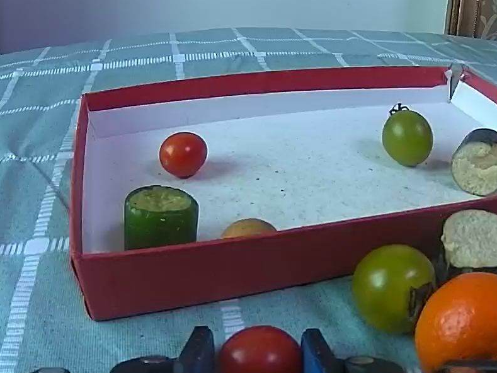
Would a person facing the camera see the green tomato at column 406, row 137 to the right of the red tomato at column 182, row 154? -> no
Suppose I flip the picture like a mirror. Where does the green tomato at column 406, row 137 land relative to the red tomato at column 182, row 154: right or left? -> left
